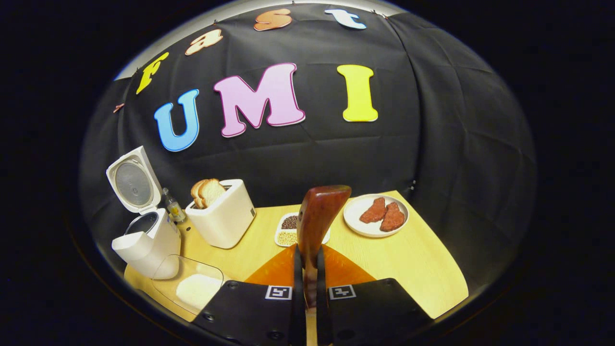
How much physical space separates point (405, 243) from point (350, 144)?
17.77 inches

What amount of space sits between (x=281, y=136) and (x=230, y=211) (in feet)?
1.182

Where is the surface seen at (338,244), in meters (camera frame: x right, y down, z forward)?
(0.079, 0.199, 0.356)

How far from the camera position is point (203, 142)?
560mm

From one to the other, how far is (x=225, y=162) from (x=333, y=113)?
0.507 m

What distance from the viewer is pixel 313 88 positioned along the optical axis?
0.494 m

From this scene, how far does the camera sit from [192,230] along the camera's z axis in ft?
1.502

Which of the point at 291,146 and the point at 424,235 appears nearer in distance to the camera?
the point at 424,235

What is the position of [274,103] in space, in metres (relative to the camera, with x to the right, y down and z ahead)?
(-0.129, -0.315, 0.514)

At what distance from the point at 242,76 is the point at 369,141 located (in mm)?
616

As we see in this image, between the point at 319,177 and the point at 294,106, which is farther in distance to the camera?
the point at 319,177

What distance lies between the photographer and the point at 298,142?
1.892 feet

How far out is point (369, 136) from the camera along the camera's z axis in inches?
22.64

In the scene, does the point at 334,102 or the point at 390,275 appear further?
the point at 334,102

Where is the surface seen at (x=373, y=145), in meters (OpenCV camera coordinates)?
(0.270, -0.148, 0.590)

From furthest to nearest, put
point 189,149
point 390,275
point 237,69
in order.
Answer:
1. point 189,149
2. point 237,69
3. point 390,275

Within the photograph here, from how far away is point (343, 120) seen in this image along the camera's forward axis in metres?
0.547

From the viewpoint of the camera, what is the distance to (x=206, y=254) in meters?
0.346

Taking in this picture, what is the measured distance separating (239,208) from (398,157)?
0.686 metres

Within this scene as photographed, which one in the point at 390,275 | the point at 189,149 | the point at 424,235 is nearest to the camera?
the point at 390,275

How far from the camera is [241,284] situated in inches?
2.39

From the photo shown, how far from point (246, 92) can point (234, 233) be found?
1.907ft

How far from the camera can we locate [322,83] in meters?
0.486
